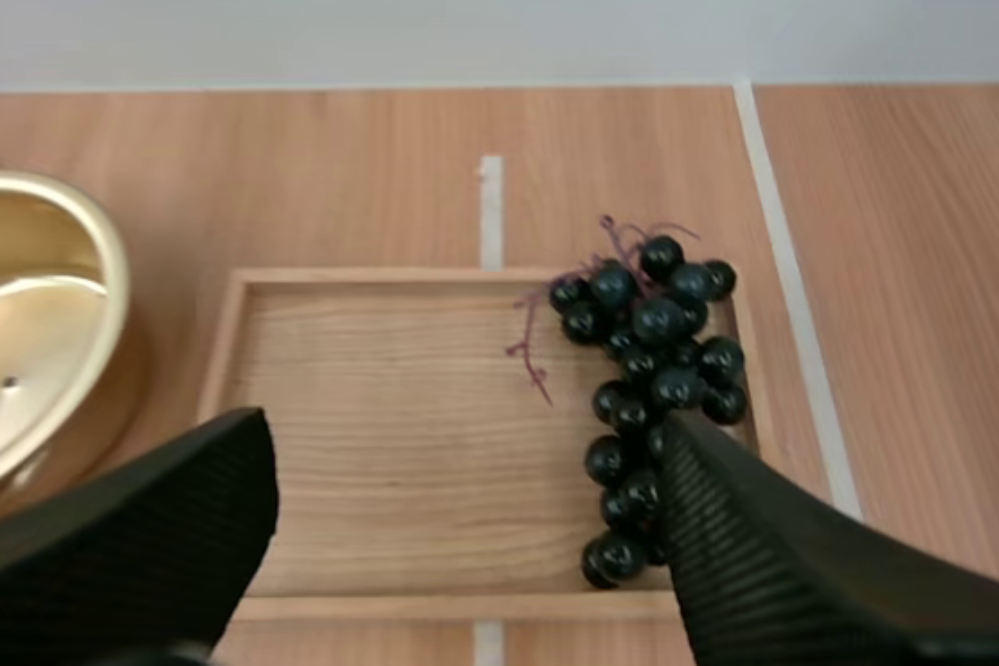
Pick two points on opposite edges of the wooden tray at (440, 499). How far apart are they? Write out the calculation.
Real span ≈ 15.7 cm
Edge pixels: (437, 270), (437, 618)
Apparent span = 618 − 270 = 348 px
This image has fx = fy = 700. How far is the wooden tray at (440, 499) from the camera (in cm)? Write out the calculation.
Distance = focal length × real span ÷ apparent span = 700 × 15.7 ÷ 348 = 31.6 cm
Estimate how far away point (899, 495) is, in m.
0.322
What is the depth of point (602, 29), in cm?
41.8
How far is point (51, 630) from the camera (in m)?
0.066
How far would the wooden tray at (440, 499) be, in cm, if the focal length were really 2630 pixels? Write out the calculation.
Distance = focal length × real span ÷ apparent span = 2630 × 15.7 ÷ 348 = 118.7 cm
